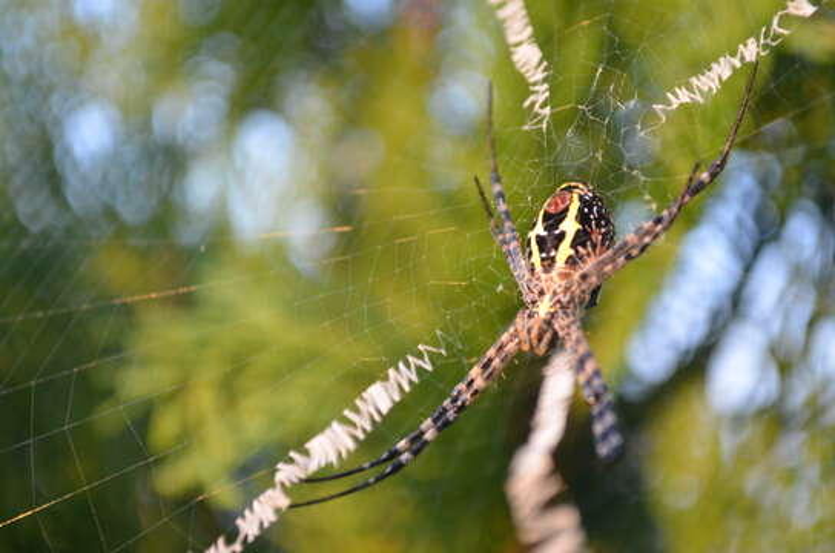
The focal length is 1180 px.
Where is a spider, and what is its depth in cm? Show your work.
Position in the image: (548, 297)
Endpoints: (309, 504), (755, 62)
Apparent size = sqrt((755 - 309)^2 + (504 - 62)^2) = 628 px
Real size ≈ 6.0 cm
Depth = focal length * real size / apparent size = 1180 * 6.0 / 628 = 11.3 cm
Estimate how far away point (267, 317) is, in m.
0.10
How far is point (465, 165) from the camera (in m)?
0.10
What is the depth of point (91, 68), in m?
0.10
